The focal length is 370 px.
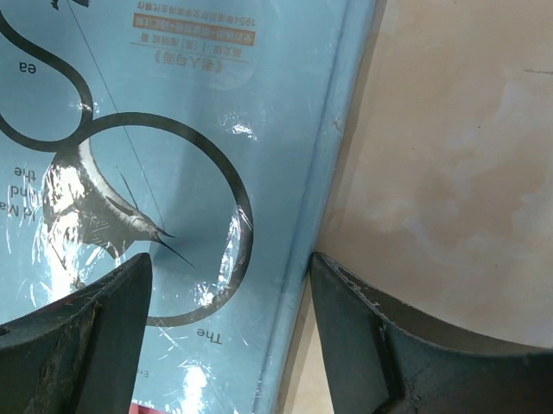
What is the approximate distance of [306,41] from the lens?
12.3 cm

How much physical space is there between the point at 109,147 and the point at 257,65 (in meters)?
0.064

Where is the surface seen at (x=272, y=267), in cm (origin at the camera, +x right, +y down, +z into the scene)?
(-0.2, 2.3, 14.4)

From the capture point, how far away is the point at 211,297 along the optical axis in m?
0.150

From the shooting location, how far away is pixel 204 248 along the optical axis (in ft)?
0.473

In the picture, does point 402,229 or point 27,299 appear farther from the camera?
point 27,299

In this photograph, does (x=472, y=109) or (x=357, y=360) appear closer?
(x=357, y=360)

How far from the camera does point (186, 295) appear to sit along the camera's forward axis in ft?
0.493

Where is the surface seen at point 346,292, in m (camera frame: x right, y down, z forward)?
(0.019, 0.024, 0.105)

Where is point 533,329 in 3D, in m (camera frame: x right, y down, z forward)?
(0.076, 0.037, 0.117)

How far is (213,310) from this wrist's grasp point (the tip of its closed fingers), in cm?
2.3

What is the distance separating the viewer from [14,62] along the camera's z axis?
0.437 feet

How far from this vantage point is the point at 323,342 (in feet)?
0.429

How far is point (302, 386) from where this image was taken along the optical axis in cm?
16.5

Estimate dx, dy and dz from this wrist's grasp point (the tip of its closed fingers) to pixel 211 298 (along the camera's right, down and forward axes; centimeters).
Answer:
(-0.9, 1.6, 0.2)

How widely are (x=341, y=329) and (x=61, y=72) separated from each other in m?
0.133

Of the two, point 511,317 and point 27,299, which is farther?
point 27,299

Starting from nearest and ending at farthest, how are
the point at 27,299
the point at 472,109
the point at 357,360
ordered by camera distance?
the point at 357,360
the point at 472,109
the point at 27,299

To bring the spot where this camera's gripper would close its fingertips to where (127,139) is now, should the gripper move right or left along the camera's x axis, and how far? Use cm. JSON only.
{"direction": "left", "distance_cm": 3.9}

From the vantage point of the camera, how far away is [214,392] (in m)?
0.164

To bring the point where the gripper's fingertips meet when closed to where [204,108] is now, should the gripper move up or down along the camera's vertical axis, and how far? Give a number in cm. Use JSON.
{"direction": "up", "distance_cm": 5.7}

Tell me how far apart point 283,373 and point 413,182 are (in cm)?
9.7

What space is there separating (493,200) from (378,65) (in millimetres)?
56

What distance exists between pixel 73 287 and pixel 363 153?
13.3 centimetres

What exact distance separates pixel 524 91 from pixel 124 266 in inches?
5.16

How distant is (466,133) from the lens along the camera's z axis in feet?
0.389

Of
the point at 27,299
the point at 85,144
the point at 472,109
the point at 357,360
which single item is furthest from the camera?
the point at 27,299
